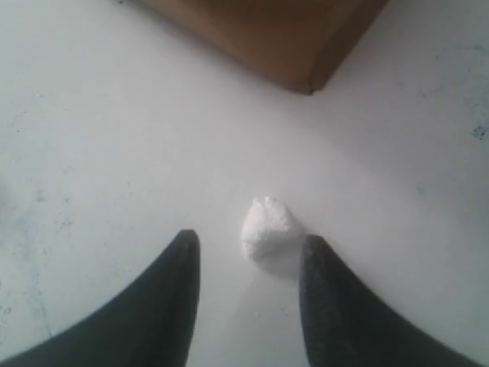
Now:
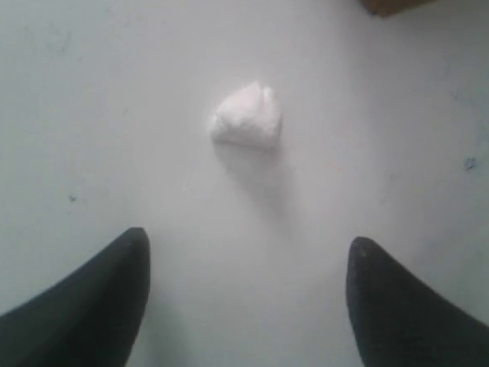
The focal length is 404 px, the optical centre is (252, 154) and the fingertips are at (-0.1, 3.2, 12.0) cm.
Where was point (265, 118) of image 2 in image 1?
[275, 221]
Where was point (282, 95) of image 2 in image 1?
[282, 194]
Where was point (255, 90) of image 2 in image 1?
[257, 205]
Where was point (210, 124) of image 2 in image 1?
[244, 250]
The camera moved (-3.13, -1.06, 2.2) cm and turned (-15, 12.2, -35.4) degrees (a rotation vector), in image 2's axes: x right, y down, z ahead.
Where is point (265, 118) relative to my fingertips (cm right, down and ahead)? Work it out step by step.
Match in image 1: (275, 221)
Lens distortion: small
With the camera's turn undone = (275, 221) rotated by (15, -12.2, 35.4) degrees = (182, 96)
Shift in x = 182 - 265 = -83 px
Pixels from centre = 182 - 252 = -70 px
Depth = (focal length * move right - pixels from centre * move ahead) / shift = (404 * (-3.13) - (-70) * 2.2) / (-83) = (-1264.52 - (-154)) / (-83) = -1110.52 / (-83) = 13.4 cm
Right of the camera = (x - centre x) * depth / focal length = (265 - 252) * 13.4 / 404 = 0.4 cm
Down from the camera = (y - centre y) * depth / focal length = (118 - 154) * 13.4 / 404 = -1.2 cm
Offset = (right, down, depth) - fingertips = (0.4, -1.2, 13.4) - (-0.1, 3.2, 12.0) = (0.5, -4.4, 1.4) cm
Between the fingers? no
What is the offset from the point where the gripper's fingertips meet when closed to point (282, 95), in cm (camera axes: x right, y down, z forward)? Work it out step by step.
Match in image 1: (282, 194)
Lens distortion: small
With the camera's turn undone = (282, 194) rotated by (15, -12.2, 35.4) degrees = (204, 78)
Shift in x = 204 - 282 = -78 px
Pixels from centre = 204 - 252 = -48 px
Depth = (focal length * move right - pixels from centre * move ahead) / shift = (404 * (-3.13) - (-48) * 2.2) / (-78) = (-1264.52 - (-105.6)) / (-78) = -1158.92 / (-78) = 14.9 cm
Right of the camera = (x - centre x) * depth / focal length = (282 - 252) * 14.9 / 404 = 1.1 cm
Down from the camera = (y - centre y) * depth / focal length = (95 - 154) * 14.9 / 404 = -2.2 cm
Offset = (right, down, depth) - fingertips = (1.1, -2.2, 14.9) - (-0.1, 3.2, 12.0) = (1.2, -5.4, 2.9) cm
Between the fingers? no
